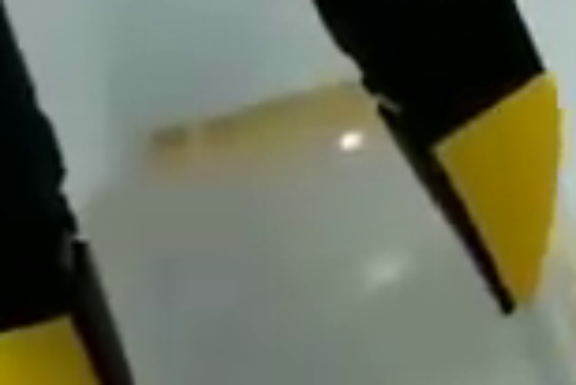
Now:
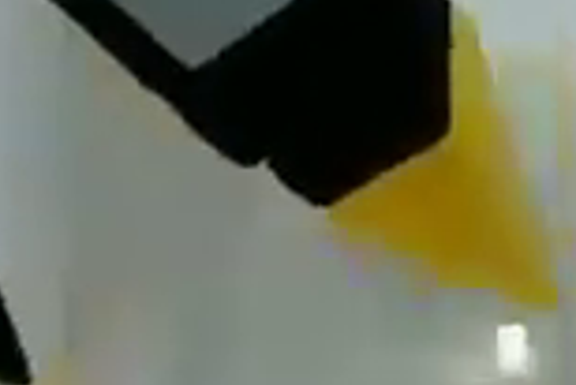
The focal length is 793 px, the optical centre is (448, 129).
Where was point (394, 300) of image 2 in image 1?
[371, 352]
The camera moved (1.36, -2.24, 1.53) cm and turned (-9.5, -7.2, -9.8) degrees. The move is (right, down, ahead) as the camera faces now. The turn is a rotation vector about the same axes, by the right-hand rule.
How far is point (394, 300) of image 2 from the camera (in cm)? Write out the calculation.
Same point in image 1: (371, 352)
Lens distortion: too large to triangulate
Depth ≈ 21.2 cm
